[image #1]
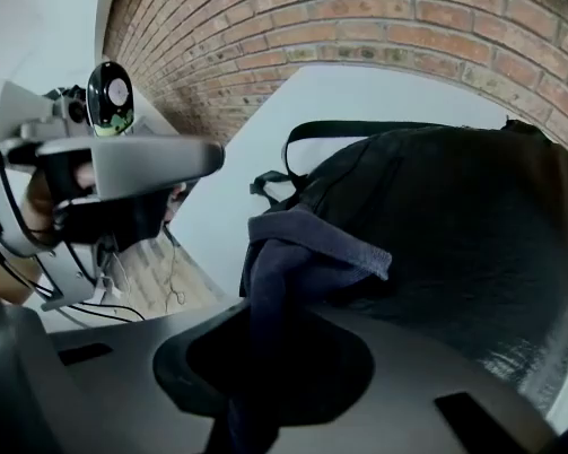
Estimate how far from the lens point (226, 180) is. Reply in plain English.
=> Looks like 0.309 m.
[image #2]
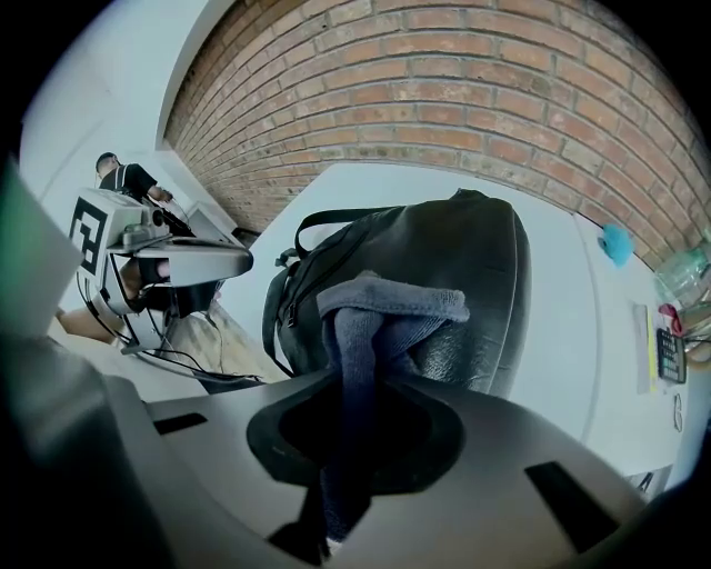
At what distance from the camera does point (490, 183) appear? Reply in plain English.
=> 0.338 m or so.
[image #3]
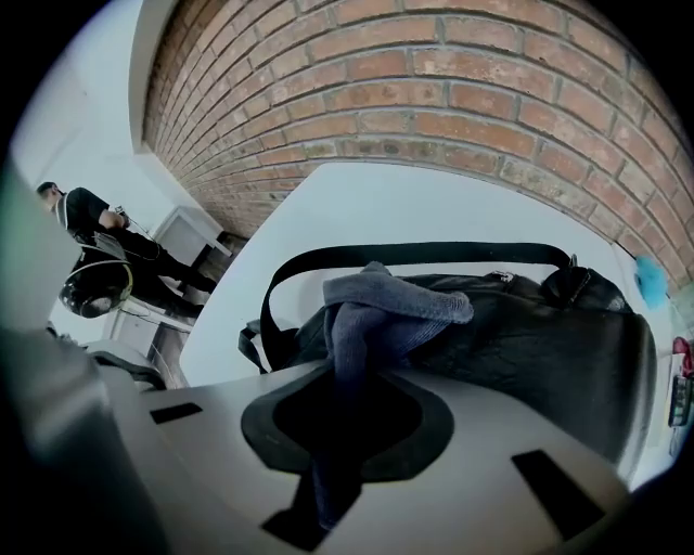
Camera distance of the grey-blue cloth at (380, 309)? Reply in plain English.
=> Looks like 0.108 m.
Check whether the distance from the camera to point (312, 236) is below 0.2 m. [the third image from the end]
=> yes
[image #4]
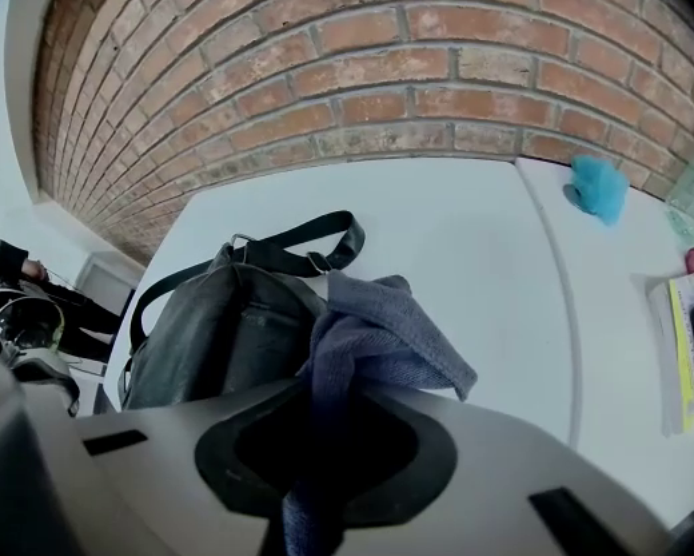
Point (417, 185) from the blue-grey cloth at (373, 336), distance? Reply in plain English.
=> Looks like 0.276 m.
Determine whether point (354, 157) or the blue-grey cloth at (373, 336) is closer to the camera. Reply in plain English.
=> The nearer one is the blue-grey cloth at (373, 336).
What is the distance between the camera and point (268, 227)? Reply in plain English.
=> Roughly 0.321 m.
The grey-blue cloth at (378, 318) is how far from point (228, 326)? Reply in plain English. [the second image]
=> Best guess: 1.646 m.
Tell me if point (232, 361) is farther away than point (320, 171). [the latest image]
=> no
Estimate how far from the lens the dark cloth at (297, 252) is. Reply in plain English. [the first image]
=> Around 0.106 m.
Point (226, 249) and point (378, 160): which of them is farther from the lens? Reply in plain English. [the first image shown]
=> My answer is point (226, 249).
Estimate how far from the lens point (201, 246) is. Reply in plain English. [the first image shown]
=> Depth: 0.271 m.
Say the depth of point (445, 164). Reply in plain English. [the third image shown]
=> Maybe 0.272 m.
